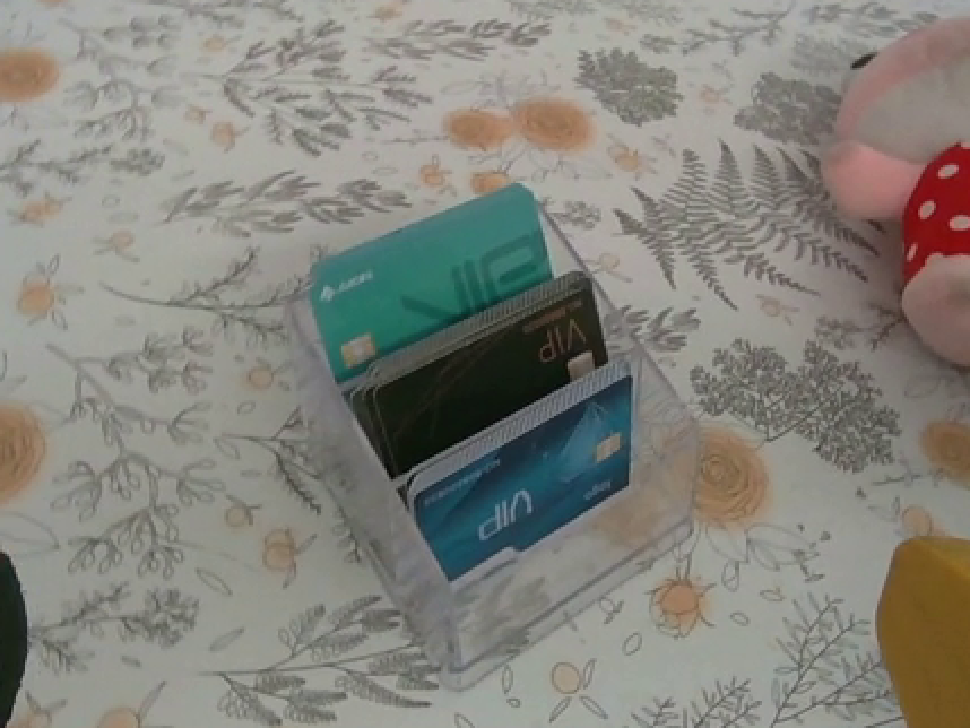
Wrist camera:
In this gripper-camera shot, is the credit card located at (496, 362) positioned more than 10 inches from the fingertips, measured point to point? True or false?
false
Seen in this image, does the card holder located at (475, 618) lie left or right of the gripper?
right
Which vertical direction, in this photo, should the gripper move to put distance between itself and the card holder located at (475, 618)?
up
